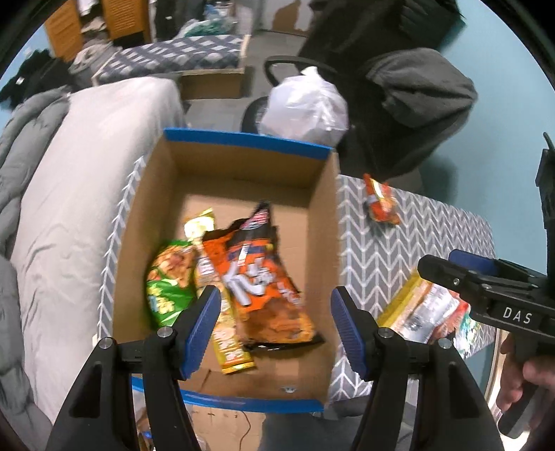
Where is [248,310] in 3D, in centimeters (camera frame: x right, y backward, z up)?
(-2.5, -18.1, -7.6)

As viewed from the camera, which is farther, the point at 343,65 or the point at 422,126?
the point at 343,65

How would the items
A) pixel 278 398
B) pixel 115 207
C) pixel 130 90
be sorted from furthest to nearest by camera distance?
pixel 130 90
pixel 115 207
pixel 278 398

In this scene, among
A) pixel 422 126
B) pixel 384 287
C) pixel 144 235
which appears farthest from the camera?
pixel 422 126

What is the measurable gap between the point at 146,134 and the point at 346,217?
776mm

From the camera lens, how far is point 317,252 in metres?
0.27

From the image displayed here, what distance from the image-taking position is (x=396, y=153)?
47.7 centimetres

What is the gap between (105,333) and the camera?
0.22 meters

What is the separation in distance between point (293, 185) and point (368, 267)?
0.18 m

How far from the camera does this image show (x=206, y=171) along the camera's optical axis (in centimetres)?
31.0

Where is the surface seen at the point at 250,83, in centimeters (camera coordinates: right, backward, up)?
(-19.8, -139.4, 109.3)

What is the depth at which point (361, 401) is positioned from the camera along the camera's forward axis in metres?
0.24

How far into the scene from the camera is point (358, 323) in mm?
82

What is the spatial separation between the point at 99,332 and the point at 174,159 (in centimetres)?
28.9

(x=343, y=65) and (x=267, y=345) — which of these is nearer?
(x=267, y=345)

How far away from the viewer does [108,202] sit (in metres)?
0.53

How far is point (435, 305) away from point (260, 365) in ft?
0.94

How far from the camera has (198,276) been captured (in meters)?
0.25

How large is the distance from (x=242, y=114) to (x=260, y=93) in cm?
28.1

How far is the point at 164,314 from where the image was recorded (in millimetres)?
212

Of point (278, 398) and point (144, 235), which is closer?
point (278, 398)

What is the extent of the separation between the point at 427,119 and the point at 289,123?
0.36 metres

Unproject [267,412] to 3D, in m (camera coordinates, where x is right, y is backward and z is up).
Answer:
(-0.009, -0.145, -0.171)
